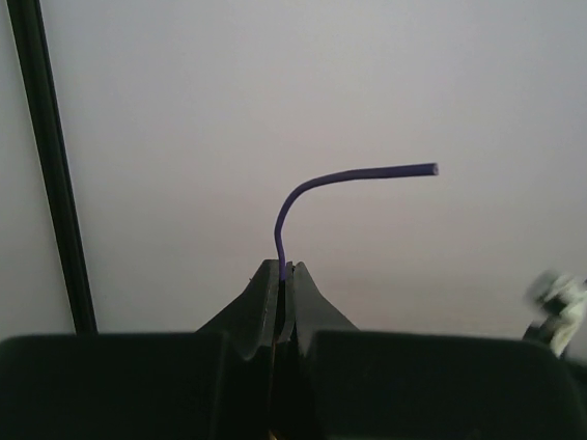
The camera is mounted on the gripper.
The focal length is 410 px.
The distance from the camera to the surface at 454,134 is 67.9 cm.
distance from the surface at 182,156 to the surface at 347,185 is roughly 28.4 cm
Looking through the camera, the surface at 75,128 is about 62.5 cm away.
Measured from the camera, the surface at 547,53 is 63.2 cm away.
